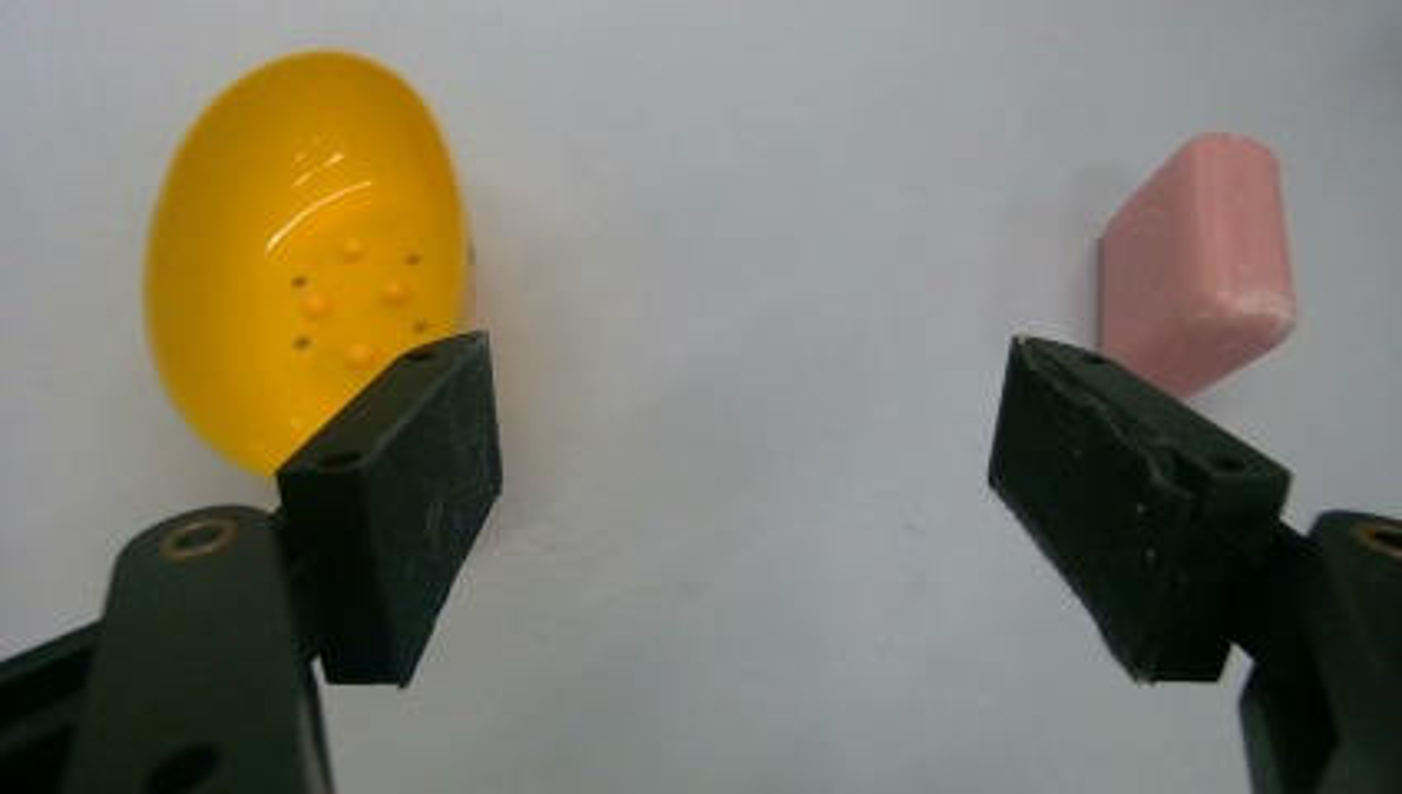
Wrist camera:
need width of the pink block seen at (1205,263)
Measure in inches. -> 2.4 inches
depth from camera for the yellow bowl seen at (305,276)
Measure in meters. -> 0.203 meters
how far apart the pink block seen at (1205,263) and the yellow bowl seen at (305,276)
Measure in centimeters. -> 25.8 centimeters
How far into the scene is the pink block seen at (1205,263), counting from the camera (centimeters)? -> 20.5 centimeters
